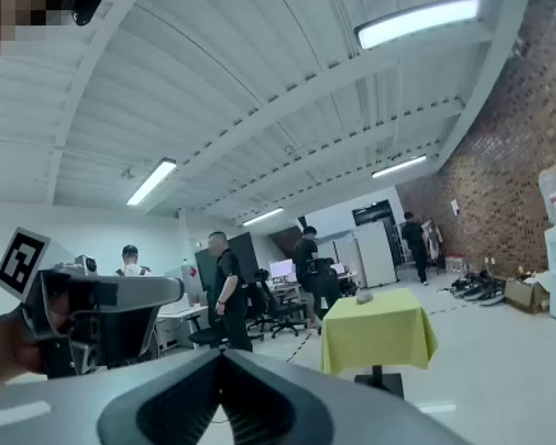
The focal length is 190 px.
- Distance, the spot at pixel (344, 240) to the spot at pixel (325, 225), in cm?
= 115.3
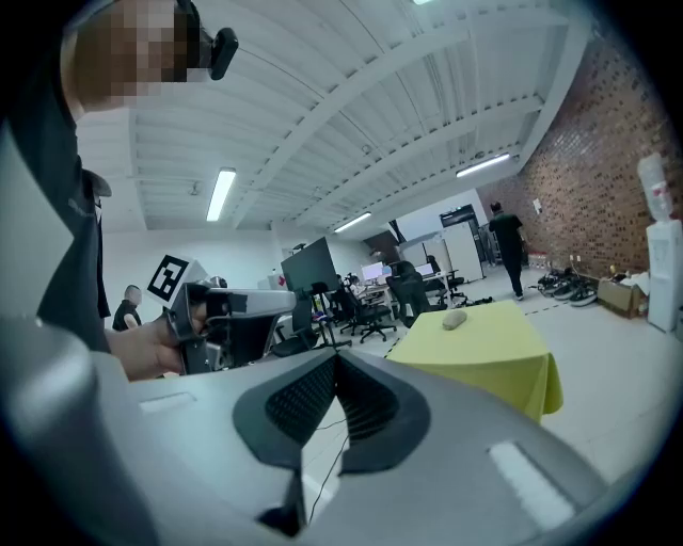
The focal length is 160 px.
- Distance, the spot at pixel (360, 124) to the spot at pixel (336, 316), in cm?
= 379.0
